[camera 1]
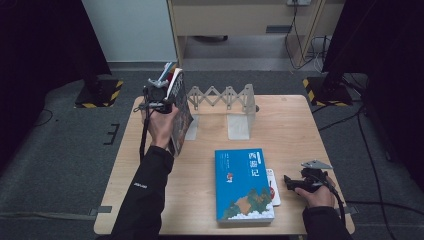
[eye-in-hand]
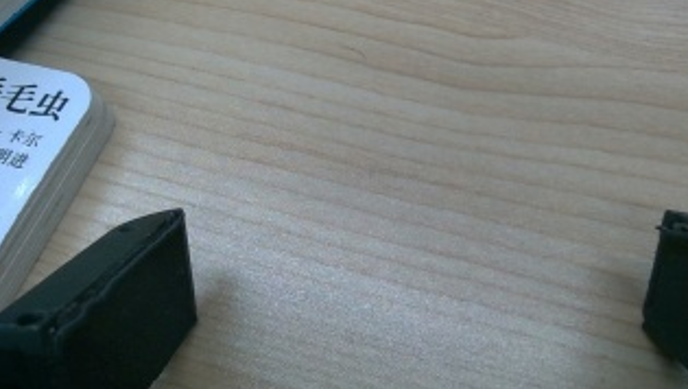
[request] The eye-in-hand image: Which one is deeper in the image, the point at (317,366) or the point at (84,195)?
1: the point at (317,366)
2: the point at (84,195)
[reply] 2
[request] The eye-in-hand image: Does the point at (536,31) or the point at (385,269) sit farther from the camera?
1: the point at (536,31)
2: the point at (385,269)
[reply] 1
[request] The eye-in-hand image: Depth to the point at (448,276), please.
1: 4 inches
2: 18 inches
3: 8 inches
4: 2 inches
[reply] 1
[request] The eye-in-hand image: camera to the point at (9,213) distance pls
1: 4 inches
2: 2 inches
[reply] 1
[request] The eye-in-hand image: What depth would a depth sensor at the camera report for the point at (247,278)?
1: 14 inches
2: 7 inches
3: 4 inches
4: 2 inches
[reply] 3
